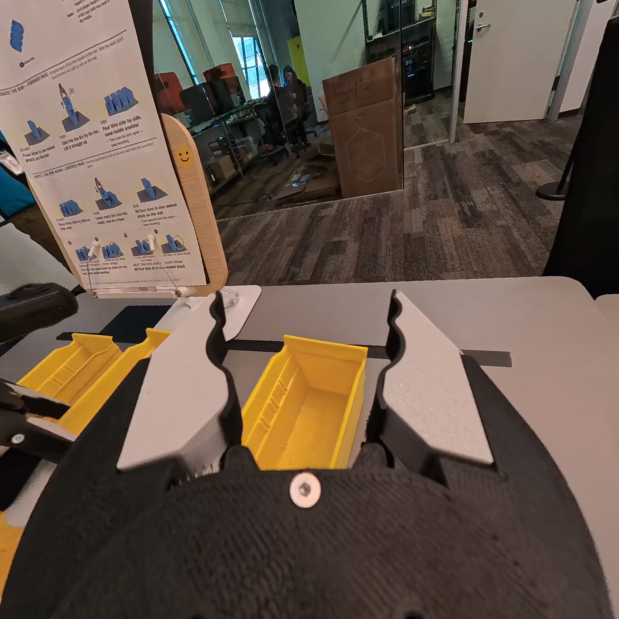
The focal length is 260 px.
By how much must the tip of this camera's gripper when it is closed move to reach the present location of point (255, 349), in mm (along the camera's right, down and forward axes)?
(-94, 84, 309)

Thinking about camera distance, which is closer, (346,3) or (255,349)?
(255,349)

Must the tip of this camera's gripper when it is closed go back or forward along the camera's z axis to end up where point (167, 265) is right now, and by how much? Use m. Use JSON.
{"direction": "forward", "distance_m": 0.241}

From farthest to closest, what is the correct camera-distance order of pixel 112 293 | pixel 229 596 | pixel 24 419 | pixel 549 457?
pixel 112 293, pixel 24 419, pixel 549 457, pixel 229 596

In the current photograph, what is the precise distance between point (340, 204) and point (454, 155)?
1.356 meters

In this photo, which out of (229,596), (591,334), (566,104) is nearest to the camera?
(229,596)

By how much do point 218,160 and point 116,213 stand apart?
4.131 metres

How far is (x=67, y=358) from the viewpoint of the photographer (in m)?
0.446

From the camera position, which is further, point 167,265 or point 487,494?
point 167,265

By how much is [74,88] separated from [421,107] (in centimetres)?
590.1

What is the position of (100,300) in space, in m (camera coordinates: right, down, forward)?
(-0.603, -0.025, 0.748)

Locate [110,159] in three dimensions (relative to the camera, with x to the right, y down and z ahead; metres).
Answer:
(-0.270, -0.203, 0.351)

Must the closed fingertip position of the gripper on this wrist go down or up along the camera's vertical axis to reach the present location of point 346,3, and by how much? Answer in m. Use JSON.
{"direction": "up", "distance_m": 5.402}

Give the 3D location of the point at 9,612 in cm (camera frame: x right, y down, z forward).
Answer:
(-4.6, 4.6, 4.0)

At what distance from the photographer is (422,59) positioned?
14.640 ft

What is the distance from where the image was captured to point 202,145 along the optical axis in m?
4.153

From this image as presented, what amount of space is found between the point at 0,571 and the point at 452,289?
2.096 ft

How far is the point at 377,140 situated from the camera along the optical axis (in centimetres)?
222.5

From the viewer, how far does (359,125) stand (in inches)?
85.83

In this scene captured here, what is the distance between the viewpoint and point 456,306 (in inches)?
16.59

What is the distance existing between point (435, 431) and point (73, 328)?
2.915 ft

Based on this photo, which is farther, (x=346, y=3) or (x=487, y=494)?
(x=346, y=3)

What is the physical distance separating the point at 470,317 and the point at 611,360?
5.95 inches

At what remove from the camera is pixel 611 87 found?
38.7 cm

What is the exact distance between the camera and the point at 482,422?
0.219ft

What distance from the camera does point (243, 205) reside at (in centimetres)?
337.5

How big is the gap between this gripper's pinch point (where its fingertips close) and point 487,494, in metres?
0.119
